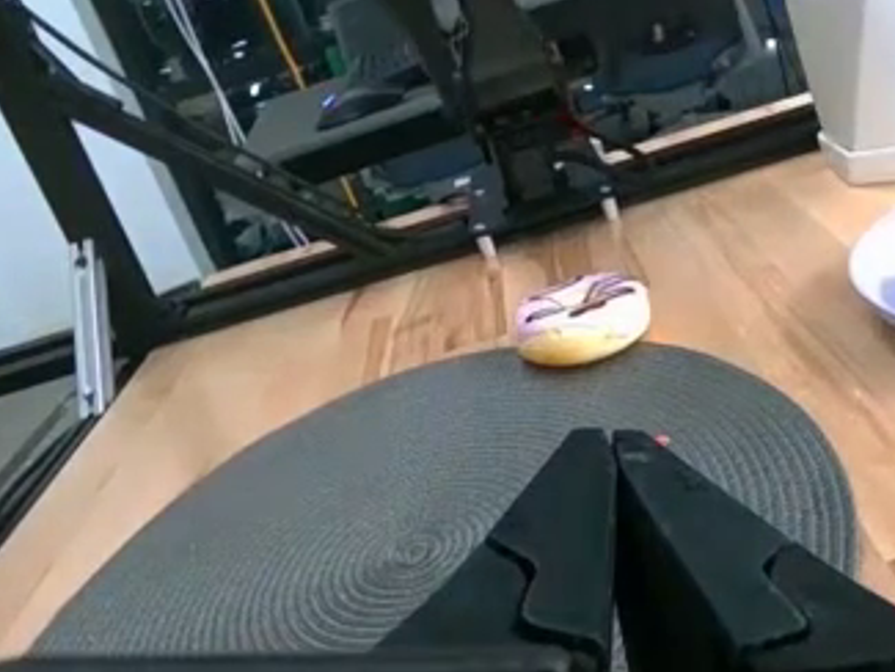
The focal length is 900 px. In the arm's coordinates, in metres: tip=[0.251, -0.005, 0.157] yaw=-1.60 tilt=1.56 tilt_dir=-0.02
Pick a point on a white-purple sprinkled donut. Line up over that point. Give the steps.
White-purple sprinkled donut: pixel (582, 320)
Spot straight below the gripper: below the picture
Offset right in the picture ≈ -0.024 m
Offset up in the picture ≈ 0.362 m
Picture right, in the arm's axes = (cos(yaw), sin(yaw)) = (cos(-1.60), sin(-1.60)) = (-0.029, -1.000)
Picture up, in the arm's axes = (-sin(yaw), cos(yaw)) = (1.000, -0.029)
Move = offset right × picture right + offset up × picture up = -0.024 × (-0.029, -1.000) + 0.362 × (1.000, -0.029) = (0.363, 0.014) m
New position = tip + move = (0.251, -0.005) + (0.363, 0.014) = (0.614, 0.009) m
Length of the move = √(0.363² + 0.014²) = 0.363 m
Already lined up (within 0.02 m)? 0.363 ≥ 0.02, so no
